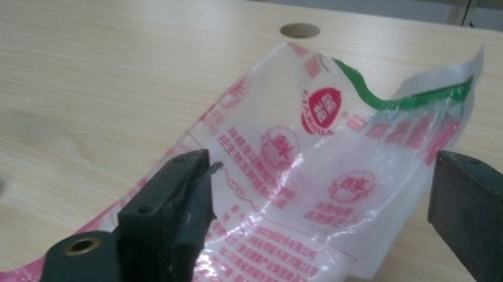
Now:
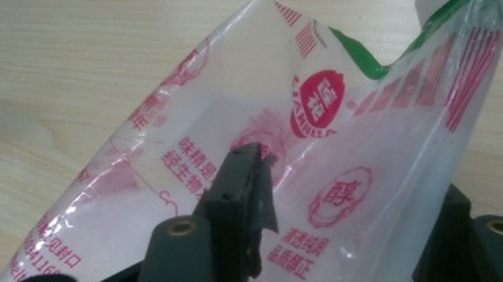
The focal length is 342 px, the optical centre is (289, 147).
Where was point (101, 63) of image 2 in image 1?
[119, 93]
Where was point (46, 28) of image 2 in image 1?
[62, 57]
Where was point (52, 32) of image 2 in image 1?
[69, 61]
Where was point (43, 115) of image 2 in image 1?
[66, 128]
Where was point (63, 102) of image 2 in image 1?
[86, 120]
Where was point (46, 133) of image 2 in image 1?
[71, 143]
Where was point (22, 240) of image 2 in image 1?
[57, 225]
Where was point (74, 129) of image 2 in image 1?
[99, 142]
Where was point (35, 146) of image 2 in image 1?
[61, 152]
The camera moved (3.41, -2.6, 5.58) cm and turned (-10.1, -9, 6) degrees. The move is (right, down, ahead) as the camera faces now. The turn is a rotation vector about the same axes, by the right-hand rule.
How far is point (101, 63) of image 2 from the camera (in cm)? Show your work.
In image 1: (119, 93)
Lens distortion: small
With the camera's turn undone = (119, 93) rotated by (10.1, 9, -6) degrees = (169, 50)
Shift in x = 169 - 101 = 68 px
Pixels from centre = 169 - 289 = -120 px
Depth = (focal length * move right - pixels from centre * move ahead) / shift = (342 * 3.41 - (-120) * 5.58) / 68 = (1166.22 - (-669.6)) / 68 = 1835.82 / 68 = 27.0 cm
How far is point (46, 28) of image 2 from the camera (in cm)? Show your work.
In image 1: (62, 57)
Lens distortion: small
With the camera's turn undone = (62, 57) rotated by (10.1, 9, -6) degrees = (112, 22)
Shift in x = 112 - 46 = 66 px
Pixels from centre = 112 - 289 = -177 px
Depth = (focal length * move right - pixels from centre * move ahead) / shift = (342 * 3.41 - (-177) * 5.58) / 66 = (1166.22 - (-987.66)) / 66 = 2153.88 / 66 = 32.6 cm
